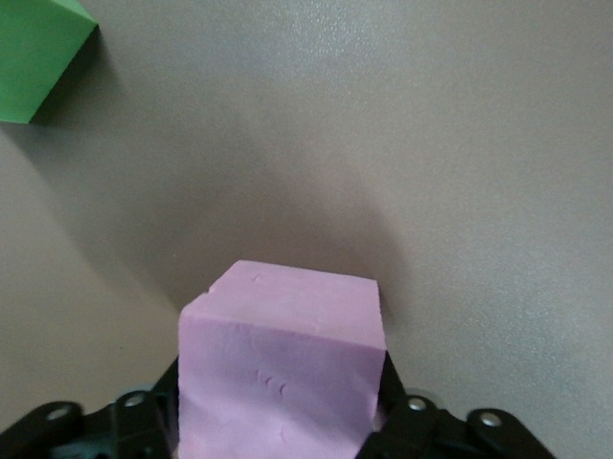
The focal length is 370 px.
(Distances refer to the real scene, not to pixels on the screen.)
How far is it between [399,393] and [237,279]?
0.07 meters

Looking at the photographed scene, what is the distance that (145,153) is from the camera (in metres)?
0.17

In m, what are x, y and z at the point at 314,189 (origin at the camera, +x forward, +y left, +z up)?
(0.159, -0.002, 0.019)

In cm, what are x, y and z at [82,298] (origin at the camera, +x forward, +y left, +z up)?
(19.0, 11.7, -3.4)

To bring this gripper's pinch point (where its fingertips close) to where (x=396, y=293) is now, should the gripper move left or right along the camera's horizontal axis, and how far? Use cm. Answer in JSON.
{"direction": "right", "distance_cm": 4.8}

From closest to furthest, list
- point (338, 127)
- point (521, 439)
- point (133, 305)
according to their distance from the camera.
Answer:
point (521, 439) < point (338, 127) < point (133, 305)

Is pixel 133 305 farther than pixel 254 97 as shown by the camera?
Yes

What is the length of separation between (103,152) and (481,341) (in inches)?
7.50

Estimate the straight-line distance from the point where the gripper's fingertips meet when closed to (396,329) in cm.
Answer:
5.3

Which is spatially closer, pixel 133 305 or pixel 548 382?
pixel 548 382

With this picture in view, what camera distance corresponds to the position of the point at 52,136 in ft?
0.57

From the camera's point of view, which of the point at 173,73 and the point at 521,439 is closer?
the point at 521,439

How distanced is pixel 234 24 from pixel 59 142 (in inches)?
3.91

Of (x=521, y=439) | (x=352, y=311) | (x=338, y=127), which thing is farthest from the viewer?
(x=338, y=127)

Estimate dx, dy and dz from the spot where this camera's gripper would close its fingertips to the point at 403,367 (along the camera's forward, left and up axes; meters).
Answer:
(0.005, -0.053, 0.001)

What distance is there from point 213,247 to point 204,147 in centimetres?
4.5

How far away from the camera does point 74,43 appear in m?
0.16

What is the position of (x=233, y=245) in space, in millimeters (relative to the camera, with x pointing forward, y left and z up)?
(170, 35, -5)

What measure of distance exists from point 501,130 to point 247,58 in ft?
0.34

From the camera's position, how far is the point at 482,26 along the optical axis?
13.6 centimetres

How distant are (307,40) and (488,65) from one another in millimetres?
70

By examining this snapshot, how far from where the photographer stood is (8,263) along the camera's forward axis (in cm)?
19.3

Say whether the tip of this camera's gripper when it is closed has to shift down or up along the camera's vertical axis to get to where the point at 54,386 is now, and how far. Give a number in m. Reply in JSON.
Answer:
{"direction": "down", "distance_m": 0.024}

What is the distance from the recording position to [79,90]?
16.6 centimetres

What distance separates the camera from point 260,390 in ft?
0.37

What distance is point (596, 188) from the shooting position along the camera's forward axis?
14.1 cm

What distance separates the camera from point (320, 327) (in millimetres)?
114
